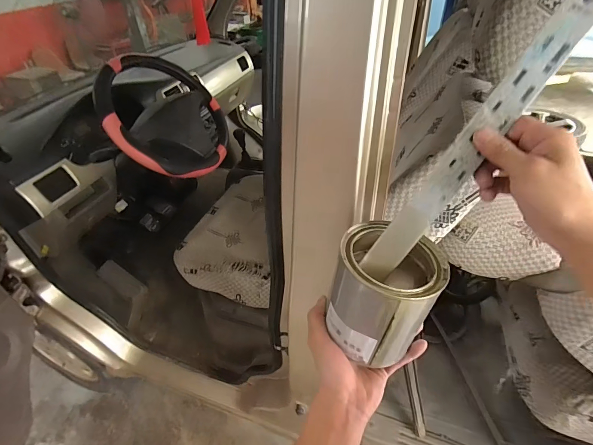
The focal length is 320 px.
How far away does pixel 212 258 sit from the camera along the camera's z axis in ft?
3.045

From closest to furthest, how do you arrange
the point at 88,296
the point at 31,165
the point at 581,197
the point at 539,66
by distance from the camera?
the point at 581,197
the point at 539,66
the point at 31,165
the point at 88,296

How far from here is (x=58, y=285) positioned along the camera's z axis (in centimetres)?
105.9

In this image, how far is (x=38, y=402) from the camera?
152.8 cm

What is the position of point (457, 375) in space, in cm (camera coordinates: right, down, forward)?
(44.9, 42.8, 93.3)

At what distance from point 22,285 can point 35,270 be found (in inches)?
2.40

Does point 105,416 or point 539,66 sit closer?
point 539,66

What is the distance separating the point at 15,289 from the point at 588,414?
145.1cm

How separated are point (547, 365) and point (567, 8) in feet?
2.145

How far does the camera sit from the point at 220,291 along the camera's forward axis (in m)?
0.886

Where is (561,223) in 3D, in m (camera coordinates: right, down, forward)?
(0.209, 0.000, 0.263)

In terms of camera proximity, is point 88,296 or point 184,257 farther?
point 88,296

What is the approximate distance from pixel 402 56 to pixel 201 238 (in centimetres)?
82.8

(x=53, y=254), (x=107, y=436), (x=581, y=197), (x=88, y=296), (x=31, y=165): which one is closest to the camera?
(x=581, y=197)

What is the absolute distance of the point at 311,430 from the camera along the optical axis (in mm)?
336

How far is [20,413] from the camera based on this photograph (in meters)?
0.865

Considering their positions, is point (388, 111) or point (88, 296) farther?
point (88, 296)

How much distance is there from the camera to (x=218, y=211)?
111.1 cm

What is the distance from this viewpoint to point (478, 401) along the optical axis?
2.941 ft

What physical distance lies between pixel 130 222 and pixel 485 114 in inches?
57.04

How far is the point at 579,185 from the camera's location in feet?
0.849

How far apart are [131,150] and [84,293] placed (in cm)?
64.3

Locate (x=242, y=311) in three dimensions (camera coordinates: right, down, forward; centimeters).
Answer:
(-16.3, 26.2, 96.2)
